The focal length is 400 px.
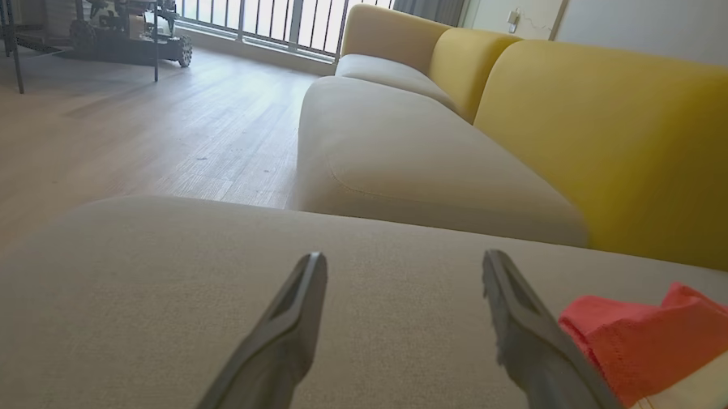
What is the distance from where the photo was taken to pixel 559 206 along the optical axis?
2.570ft

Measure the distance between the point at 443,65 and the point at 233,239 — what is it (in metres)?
2.077

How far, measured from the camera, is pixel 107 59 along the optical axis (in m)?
2.367

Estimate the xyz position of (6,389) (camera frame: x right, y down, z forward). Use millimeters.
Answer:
(-197, 102, 226)

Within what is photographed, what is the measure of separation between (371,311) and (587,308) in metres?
0.162

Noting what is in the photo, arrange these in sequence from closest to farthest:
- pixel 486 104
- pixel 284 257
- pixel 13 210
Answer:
pixel 284 257 < pixel 13 210 < pixel 486 104

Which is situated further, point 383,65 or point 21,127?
point 383,65

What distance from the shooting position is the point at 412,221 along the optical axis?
0.701 metres

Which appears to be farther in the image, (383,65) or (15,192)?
(383,65)

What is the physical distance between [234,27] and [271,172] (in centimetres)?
250.3

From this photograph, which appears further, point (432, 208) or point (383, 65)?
point (383, 65)

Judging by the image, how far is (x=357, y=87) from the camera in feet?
4.497

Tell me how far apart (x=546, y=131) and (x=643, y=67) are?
304 millimetres

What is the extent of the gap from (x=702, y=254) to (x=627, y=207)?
0.572 feet

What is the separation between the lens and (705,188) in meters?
0.663

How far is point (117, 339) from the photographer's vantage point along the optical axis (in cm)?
26.7

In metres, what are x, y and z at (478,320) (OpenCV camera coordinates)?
(0.097, 0.099, 0.332)

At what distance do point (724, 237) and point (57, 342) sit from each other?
0.982 m

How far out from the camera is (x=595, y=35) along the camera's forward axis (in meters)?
1.422

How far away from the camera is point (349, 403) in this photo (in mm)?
245

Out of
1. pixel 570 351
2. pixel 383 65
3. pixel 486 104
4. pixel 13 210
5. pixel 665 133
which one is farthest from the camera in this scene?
pixel 383 65

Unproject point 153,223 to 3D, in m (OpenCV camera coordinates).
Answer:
(-0.205, 0.019, 0.406)

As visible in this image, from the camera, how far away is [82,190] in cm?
111.4
